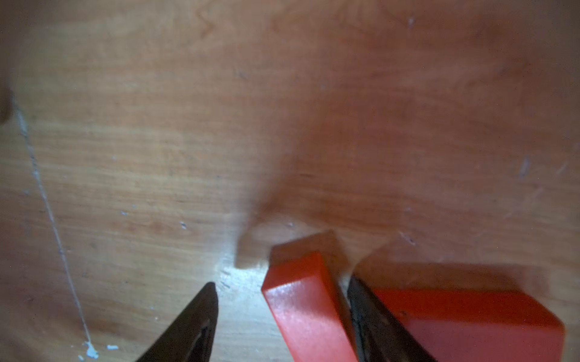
Determine how far the end effector tips are from the orange block at pixel x=299, y=290. (Unit: millimetres)
Answer:
The fingertips are 12 millimeters from the orange block at pixel x=299, y=290.
